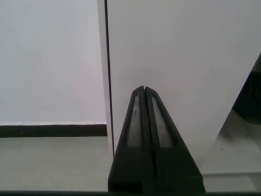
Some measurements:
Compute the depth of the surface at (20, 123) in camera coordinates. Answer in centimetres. 76.5 centimetres.
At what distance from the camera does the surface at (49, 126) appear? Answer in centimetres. 77.1 centimetres.
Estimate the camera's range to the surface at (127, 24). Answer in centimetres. 25.0 centimetres.
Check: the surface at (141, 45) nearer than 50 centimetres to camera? Yep.
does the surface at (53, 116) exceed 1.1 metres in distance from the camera Nope.
